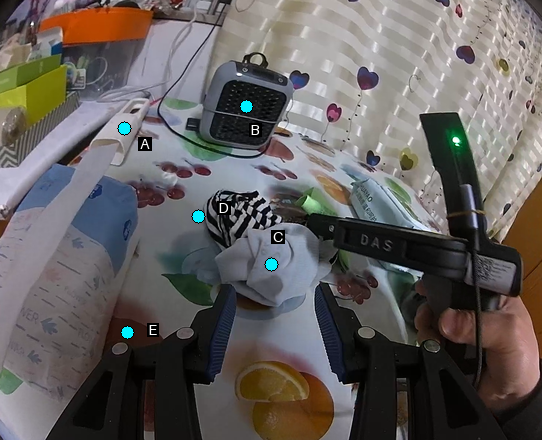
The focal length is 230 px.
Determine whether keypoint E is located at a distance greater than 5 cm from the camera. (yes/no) yes
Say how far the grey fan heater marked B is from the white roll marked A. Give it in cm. 16.5 cm
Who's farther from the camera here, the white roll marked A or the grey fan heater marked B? the grey fan heater
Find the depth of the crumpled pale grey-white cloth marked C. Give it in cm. 15.8 cm
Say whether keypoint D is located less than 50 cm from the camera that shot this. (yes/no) yes
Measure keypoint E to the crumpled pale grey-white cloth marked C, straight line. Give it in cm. 11.5 cm
